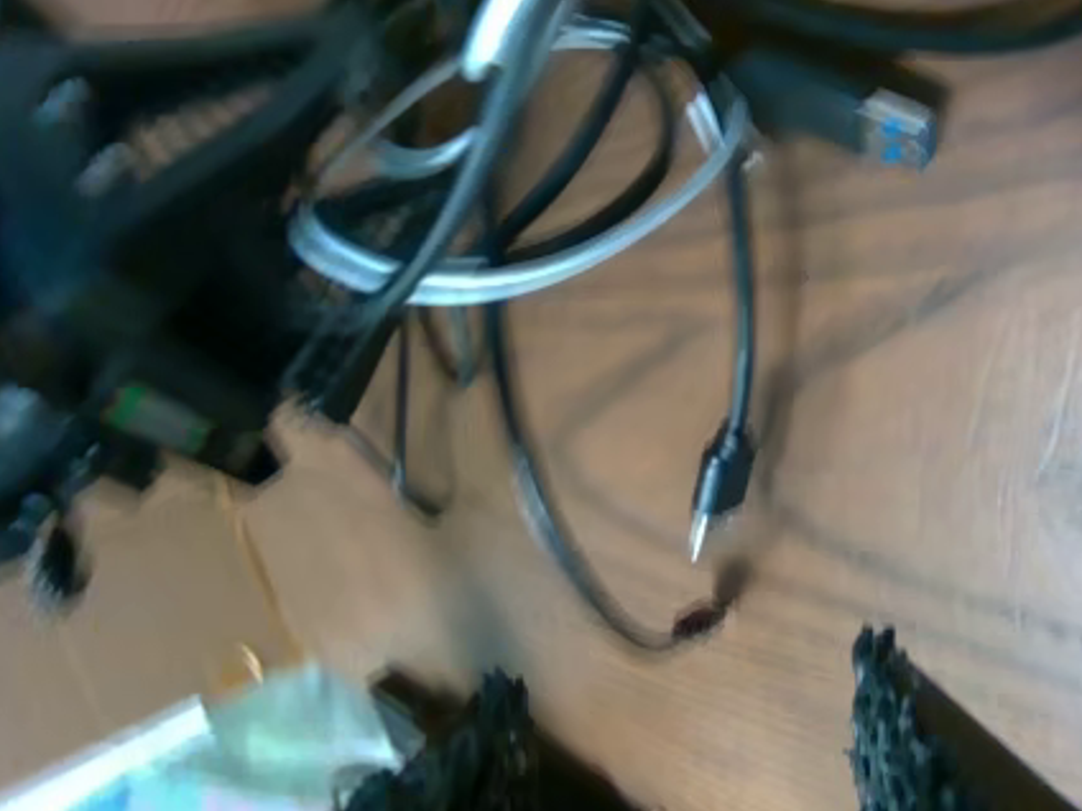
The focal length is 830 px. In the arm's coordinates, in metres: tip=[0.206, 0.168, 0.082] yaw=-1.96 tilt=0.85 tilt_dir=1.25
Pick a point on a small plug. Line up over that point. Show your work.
Small plug: at (731, 452)
Where the gripper would land: (1059, 468)
Error right in the picture ~ -0.078 m
Error up in the picture ~ -0.026 m
Picture right, in the arm's axes = (cos(yaw), sin(yaw)) = (cos(-1.96), sin(-1.96)) = (-0.379, -0.925)
Picture up, in the arm's axes = (-sin(yaw), cos(yaw)) = (0.925, -0.379)
Move = error right * picture right + error up * picture up = -0.078 * (-0.379, -0.925) + (-0.026) * (0.925, -0.379) = (0.006, 0.082) m
New position = tip + move = (0.206, 0.168) + (0.006, 0.082) = (0.212, 0.250) m
Length of the move = sqrt(0.006**2 + 0.082**2) = 0.082 m
Lined up before moving (within 0.02 m)? 0.082 >= 0.02, so no
